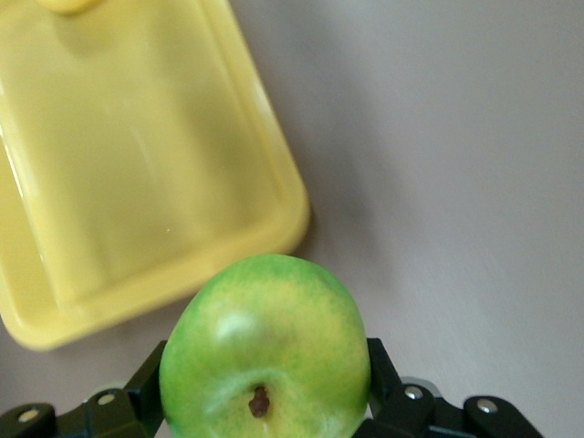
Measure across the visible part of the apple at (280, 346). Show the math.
Real size ≈ 6.9 cm
Edges: (166, 346), (366, 346)
Size in pixels = 366 - 166 = 200 px
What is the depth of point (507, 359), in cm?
22.6
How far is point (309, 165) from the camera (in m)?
0.256
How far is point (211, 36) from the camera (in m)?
0.275
